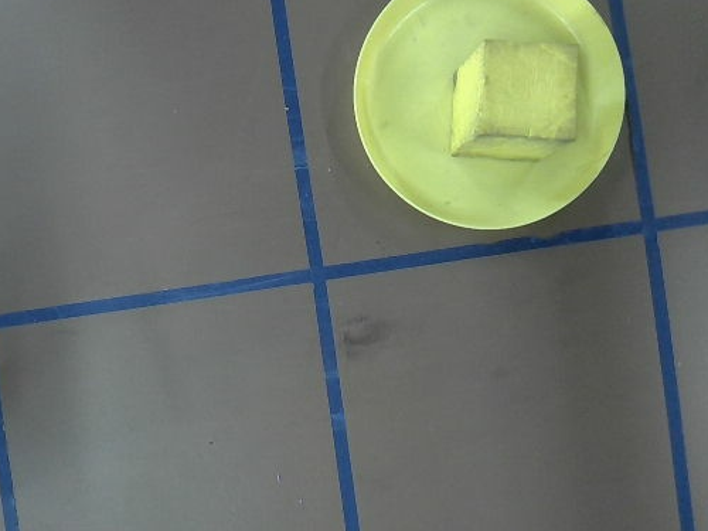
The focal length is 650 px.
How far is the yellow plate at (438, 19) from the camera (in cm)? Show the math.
True span ≈ 18.2 cm
Edge pixels: (354, 103), (623, 103)
Span in pixels = 623 - 354 = 269 px
Depth = focal length * true span / span in pixels = 650 * 18.2 / 269 = 44.0 cm
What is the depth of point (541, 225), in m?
0.463
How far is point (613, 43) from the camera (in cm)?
44.3
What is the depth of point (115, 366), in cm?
47.1
